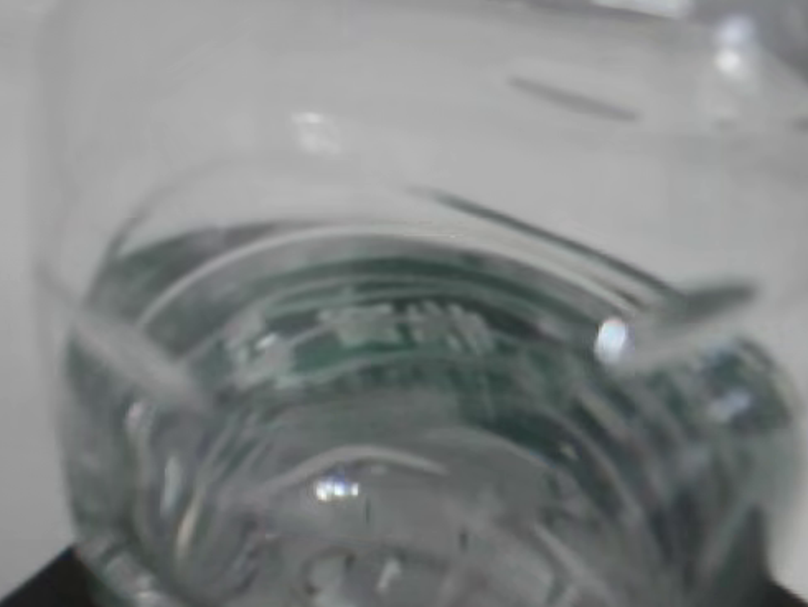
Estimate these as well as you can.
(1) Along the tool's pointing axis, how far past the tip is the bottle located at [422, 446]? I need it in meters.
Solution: 0.064 m from the fingertips.
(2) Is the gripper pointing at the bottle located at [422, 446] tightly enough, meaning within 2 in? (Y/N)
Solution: Y
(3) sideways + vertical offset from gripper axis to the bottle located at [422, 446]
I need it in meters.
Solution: Shift 0.009 m to the right and 0.031 m down.
